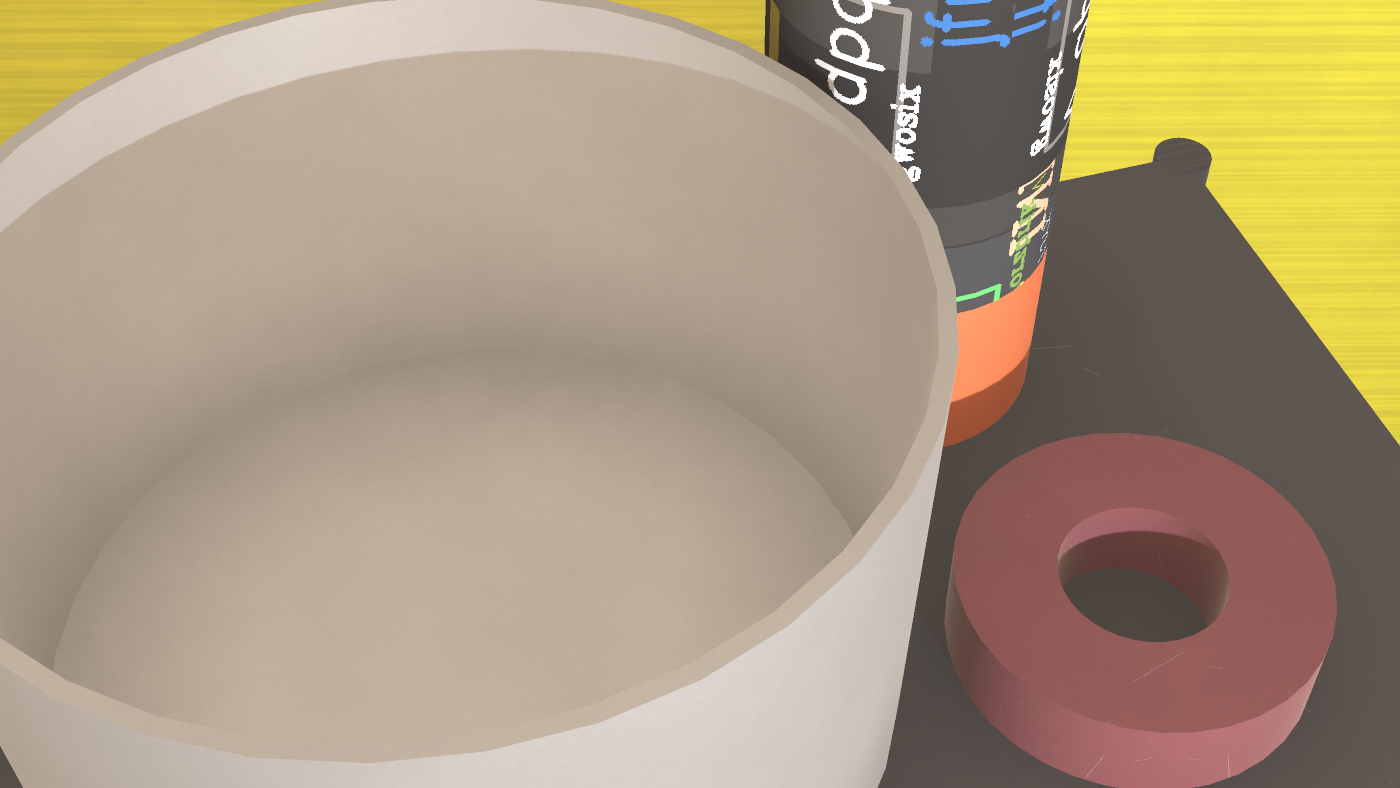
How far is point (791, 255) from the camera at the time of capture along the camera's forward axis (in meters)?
0.36

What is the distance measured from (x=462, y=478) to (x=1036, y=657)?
0.12m

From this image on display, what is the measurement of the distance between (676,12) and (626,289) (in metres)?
0.38

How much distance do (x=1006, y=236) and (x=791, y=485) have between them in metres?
0.07

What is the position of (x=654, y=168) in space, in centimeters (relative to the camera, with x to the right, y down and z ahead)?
(-0.9, -4.4, 37.5)

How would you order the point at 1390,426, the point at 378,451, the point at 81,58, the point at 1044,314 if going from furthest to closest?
the point at 1390,426
the point at 81,58
the point at 1044,314
the point at 378,451

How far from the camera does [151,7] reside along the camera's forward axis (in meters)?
0.76

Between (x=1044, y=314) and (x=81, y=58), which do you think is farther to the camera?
(x=81, y=58)

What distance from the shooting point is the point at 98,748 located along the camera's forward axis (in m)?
0.26

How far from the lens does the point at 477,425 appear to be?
40.5 centimetres

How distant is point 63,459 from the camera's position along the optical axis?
1.189ft

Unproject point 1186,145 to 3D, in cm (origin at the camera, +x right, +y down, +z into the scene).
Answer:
(12.1, -6.2, 47.5)

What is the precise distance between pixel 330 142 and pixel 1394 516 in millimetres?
229

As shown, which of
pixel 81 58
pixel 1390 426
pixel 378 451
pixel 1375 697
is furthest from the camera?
pixel 1390 426

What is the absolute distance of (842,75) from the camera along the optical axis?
33.9 cm

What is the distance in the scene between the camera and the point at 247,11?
0.76 meters

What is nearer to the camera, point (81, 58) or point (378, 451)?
point (378, 451)

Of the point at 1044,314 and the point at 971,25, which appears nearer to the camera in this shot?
the point at 971,25

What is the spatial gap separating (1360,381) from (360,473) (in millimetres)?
652

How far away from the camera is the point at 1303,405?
41.4 centimetres

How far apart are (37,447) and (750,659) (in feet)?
0.54

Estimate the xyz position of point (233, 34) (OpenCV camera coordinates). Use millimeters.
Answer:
(-86, -66, 350)

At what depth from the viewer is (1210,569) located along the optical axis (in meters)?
0.37
